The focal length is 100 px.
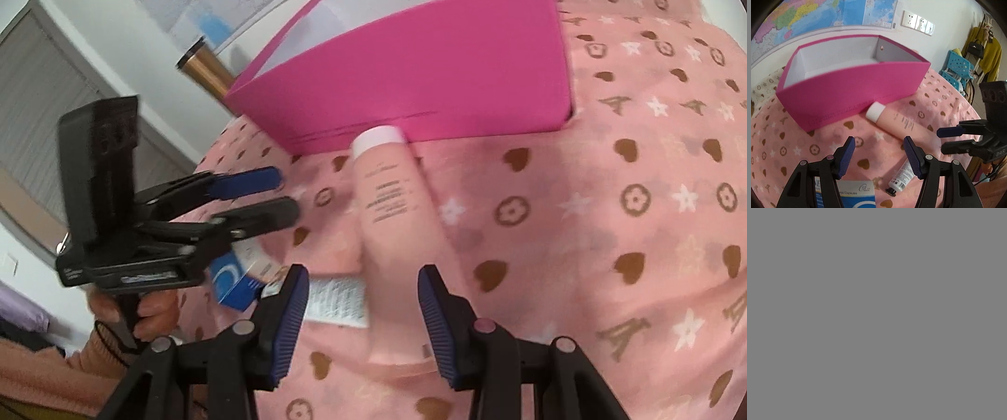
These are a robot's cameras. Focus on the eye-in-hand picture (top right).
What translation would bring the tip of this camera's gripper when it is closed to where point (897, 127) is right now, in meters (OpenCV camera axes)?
(0.028, -0.011, 0.022)

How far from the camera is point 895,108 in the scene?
20.9 cm

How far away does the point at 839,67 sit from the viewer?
27.7cm

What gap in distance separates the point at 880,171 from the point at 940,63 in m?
0.841

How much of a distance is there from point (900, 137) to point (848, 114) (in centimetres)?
9.8

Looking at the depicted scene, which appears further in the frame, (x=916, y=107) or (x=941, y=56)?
(x=941, y=56)

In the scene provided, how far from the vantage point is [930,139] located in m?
0.154

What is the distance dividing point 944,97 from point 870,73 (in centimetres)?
27.0

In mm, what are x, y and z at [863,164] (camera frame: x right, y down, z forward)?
(-24, 77, 131)

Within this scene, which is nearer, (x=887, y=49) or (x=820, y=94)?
(x=820, y=94)

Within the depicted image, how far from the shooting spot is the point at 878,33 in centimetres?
29.6

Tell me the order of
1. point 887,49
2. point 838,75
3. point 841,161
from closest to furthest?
point 841,161 < point 838,75 < point 887,49

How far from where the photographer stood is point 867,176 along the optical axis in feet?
0.393

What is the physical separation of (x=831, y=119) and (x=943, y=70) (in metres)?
0.909

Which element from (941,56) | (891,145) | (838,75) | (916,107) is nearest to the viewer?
(838,75)

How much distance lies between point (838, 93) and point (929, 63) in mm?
185

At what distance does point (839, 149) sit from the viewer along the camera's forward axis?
0.275 feet

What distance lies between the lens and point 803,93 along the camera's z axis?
90 mm

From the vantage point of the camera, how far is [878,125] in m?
0.168

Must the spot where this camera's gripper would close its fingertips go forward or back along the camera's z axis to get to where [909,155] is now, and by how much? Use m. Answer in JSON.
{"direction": "back", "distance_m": 0.039}

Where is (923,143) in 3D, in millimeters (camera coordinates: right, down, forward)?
(76, 53, 150)

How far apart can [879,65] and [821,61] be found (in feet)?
0.811

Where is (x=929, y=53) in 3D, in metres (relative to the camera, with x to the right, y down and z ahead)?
(0.319, -0.375, 0.485)

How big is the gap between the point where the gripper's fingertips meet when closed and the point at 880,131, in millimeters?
39

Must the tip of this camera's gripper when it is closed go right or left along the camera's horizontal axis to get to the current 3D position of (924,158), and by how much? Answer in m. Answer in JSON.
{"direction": "right", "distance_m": 0.039}

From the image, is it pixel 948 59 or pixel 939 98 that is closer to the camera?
pixel 939 98

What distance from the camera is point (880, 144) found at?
15.6cm
